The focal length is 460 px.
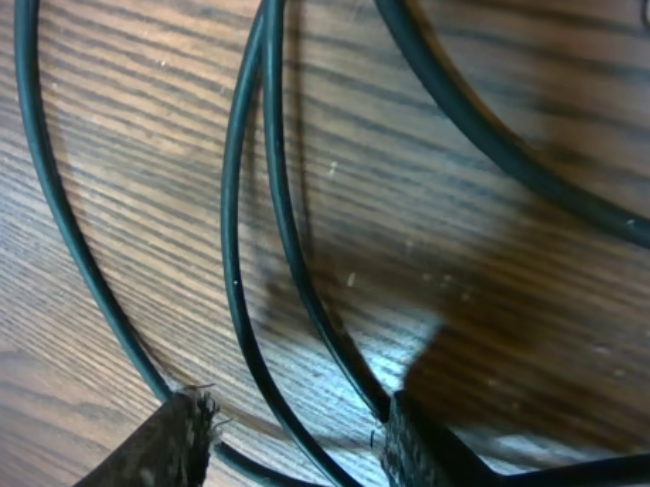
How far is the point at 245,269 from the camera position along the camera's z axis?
105 mm

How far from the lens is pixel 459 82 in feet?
0.244

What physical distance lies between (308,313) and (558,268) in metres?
0.050

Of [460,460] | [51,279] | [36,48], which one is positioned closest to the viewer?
[460,460]

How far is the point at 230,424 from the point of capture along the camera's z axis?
0.126 meters

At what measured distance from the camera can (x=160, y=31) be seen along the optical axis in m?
0.093

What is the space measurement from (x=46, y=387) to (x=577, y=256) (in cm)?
17.2

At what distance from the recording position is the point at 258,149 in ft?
0.305

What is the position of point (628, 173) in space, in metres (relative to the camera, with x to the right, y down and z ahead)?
(0.045, -0.010, 0.070)

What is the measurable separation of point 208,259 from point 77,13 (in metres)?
0.062

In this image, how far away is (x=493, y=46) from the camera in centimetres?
7.1

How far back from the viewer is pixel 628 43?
0.065 metres

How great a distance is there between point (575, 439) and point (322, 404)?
0.172ft

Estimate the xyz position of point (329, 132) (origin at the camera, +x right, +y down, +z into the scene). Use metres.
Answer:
(0.001, -0.021, 0.086)

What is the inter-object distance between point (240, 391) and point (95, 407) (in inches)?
2.59

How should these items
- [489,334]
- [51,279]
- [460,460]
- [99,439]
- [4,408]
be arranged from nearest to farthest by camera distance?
[460,460], [489,334], [51,279], [99,439], [4,408]

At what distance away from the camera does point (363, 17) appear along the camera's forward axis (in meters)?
0.077

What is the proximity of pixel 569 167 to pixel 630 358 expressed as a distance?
0.113ft

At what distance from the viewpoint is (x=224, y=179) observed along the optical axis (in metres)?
0.097

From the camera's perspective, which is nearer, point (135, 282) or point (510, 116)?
point (510, 116)

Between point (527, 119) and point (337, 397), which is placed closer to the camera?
point (527, 119)

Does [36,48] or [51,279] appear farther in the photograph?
[51,279]

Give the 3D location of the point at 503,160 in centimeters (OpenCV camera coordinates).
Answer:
(2.9, -1.3, 7.6)
